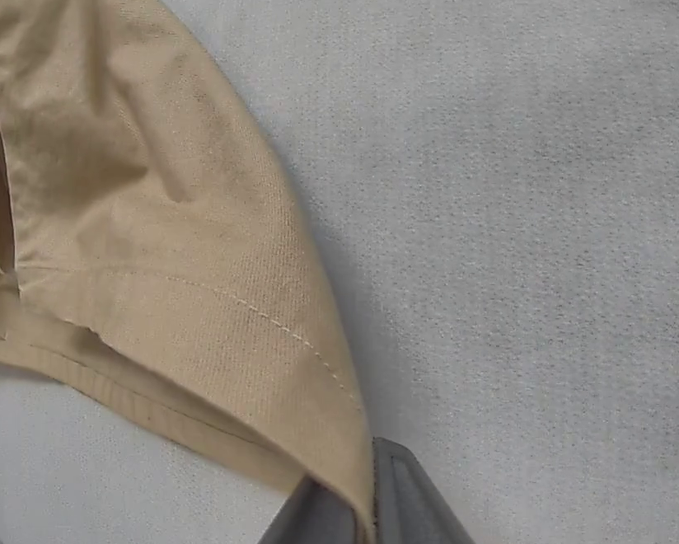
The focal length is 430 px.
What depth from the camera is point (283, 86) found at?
0.524 ft

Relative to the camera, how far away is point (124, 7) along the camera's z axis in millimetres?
153

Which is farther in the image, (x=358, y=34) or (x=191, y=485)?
(x=191, y=485)

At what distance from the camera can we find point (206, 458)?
164 mm

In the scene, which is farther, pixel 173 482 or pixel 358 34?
pixel 173 482

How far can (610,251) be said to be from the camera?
0.327 ft

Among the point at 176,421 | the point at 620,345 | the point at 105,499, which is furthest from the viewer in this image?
the point at 105,499

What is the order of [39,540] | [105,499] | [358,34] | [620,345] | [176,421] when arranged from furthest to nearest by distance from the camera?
[39,540] > [105,499] > [176,421] > [358,34] > [620,345]

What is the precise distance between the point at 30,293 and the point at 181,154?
0.367ft

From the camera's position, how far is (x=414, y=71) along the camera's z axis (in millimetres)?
132

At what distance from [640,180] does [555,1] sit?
0.207ft

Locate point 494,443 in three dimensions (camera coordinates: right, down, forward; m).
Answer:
(0.042, 0.048, 0.110)

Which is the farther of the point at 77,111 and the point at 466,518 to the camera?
the point at 77,111

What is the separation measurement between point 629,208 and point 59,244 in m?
0.218

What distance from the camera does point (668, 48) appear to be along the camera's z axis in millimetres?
91

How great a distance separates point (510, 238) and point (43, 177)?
0.623 ft

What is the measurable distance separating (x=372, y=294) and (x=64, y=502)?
0.811ft

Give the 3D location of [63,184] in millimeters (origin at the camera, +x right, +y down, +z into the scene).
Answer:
(-122, -36, 167)

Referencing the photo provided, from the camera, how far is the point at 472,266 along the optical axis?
120mm

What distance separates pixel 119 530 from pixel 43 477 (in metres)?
0.096

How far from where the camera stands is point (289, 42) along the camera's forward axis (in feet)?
0.527

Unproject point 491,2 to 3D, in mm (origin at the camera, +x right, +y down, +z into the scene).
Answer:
(50, -88, 118)

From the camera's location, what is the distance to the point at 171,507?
174mm
